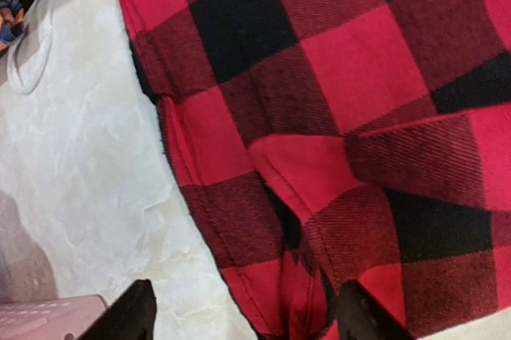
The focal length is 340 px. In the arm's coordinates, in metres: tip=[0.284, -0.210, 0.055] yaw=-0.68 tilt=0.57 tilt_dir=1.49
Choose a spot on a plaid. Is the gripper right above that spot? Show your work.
Plaid: pixel (358, 34)
Going straight down, the gripper lands at: (283, 250)
Offset right in the picture ≈ 0.031 m
Offset up in the picture ≈ 0.088 m
Picture right, in the arm's axes = (cos(yaw), sin(yaw)) = (cos(-0.68), sin(-0.68)) = (0.778, -0.629)
Picture up, in the arm's axes = (-sin(yaw), cos(yaw)) = (0.629, 0.778)
Move = offset right × picture right + offset up × picture up = 0.031 × (0.778, -0.629) + 0.088 × (0.629, 0.778) = (0.079, 0.049) m
New position = tip + move = (0.284, -0.210) + (0.079, 0.049) = (0.363, -0.161) m
Distance to move = √(0.079² + 0.049²) = 0.093 m
Lined up (within 0.02 m)? 0.093 ≥ 0.02, so no
